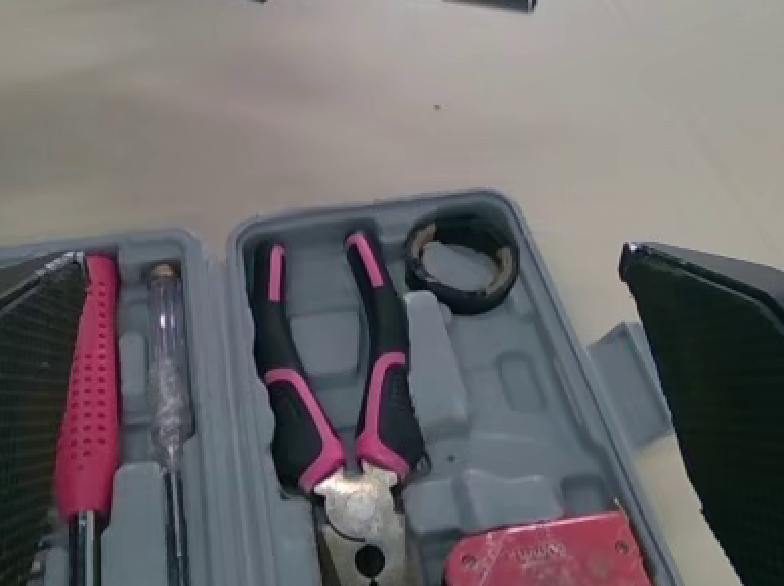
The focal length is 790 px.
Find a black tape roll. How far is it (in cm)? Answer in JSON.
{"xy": [470, 232], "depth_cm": 31.7}
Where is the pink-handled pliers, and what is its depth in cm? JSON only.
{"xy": [367, 564], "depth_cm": 23.4}
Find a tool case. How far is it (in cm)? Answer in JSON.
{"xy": [533, 417], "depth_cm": 27.3}
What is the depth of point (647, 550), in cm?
23.2
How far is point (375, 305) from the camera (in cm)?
29.1
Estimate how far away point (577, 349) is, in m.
0.274
